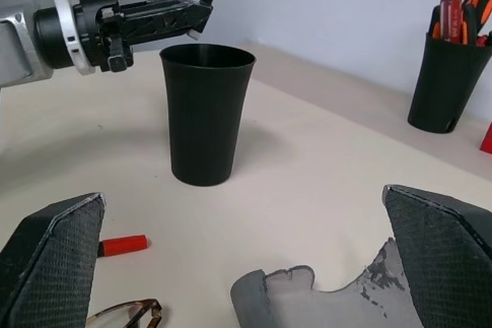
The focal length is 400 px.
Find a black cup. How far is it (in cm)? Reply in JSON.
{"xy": [201, 149], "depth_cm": 36.1}
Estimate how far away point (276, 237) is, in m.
0.324
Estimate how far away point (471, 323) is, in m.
0.068
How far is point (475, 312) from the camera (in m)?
0.067
